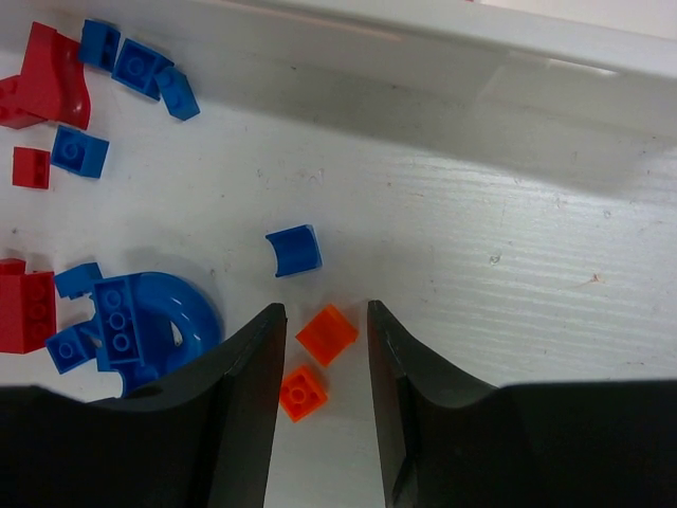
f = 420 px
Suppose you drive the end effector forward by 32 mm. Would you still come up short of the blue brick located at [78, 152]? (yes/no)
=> Yes
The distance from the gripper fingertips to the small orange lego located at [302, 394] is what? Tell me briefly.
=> The small orange lego located at [302, 394] is located 3.5 cm from the end effector's fingertips.
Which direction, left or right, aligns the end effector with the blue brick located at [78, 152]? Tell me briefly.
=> The blue brick located at [78, 152] is positioned to the gripper's left.
